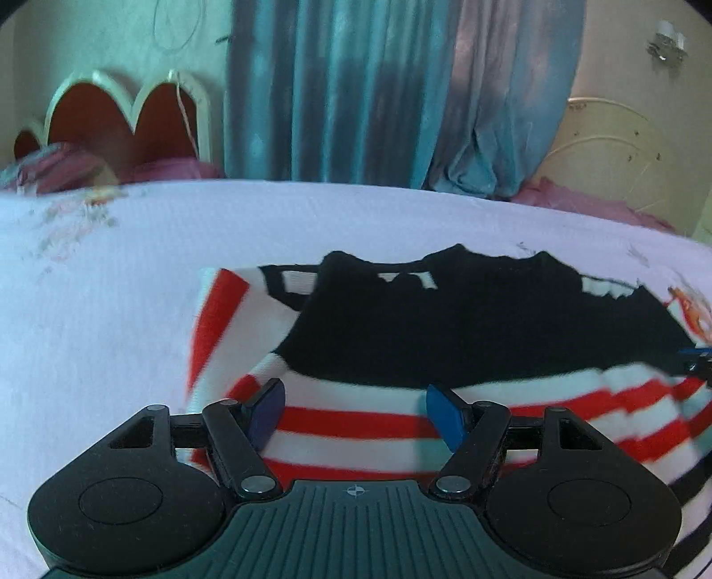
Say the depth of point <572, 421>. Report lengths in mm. 80 mm
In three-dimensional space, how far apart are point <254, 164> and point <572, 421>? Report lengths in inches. 56.1 in
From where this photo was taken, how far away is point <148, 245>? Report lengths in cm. 25.0 cm
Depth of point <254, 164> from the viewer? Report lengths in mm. 1254 mm
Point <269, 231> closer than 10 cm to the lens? no
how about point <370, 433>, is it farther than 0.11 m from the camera yes
